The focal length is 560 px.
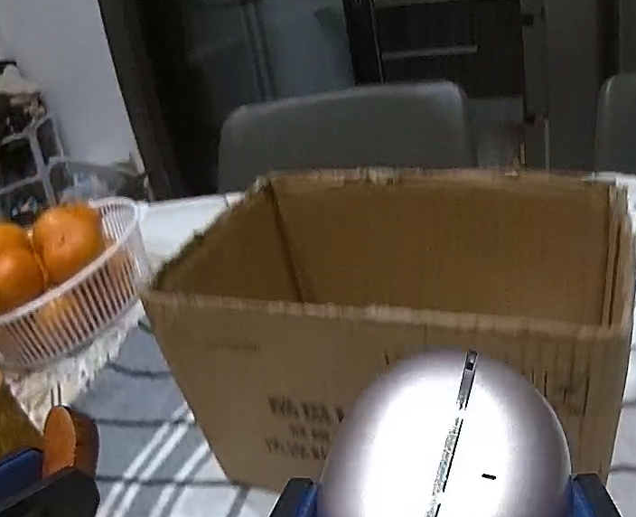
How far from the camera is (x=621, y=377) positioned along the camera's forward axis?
0.179 meters

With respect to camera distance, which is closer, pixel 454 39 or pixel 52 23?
pixel 52 23

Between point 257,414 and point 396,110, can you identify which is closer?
point 257,414

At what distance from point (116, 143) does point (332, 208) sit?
65.78 inches

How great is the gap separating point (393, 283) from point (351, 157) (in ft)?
1.308

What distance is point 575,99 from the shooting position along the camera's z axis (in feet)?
4.993

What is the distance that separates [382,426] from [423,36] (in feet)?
11.178

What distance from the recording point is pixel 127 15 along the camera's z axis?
1.610 meters

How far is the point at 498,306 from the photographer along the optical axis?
1.147 feet

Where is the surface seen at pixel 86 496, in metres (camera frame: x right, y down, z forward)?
(-0.070, 0.063, 0.140)

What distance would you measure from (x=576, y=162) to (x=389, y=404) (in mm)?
1745

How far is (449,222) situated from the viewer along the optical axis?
335mm

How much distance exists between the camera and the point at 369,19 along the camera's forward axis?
1479mm

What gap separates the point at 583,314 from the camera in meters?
0.322

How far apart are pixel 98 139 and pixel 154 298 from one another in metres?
1.783

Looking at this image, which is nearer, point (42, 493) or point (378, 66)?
point (42, 493)

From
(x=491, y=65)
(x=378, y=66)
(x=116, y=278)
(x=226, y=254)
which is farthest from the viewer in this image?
(x=491, y=65)

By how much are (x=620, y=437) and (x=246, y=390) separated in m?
0.228

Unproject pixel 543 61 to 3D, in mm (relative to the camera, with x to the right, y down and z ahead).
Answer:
(638, -615, 1503)

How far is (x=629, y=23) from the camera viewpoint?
1155 millimetres

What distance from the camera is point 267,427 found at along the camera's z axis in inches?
11.17

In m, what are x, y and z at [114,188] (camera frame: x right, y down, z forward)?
(-0.682, -0.245, 1.762)

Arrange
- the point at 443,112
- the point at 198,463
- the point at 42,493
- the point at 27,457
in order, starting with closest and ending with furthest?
the point at 42,493, the point at 27,457, the point at 198,463, the point at 443,112
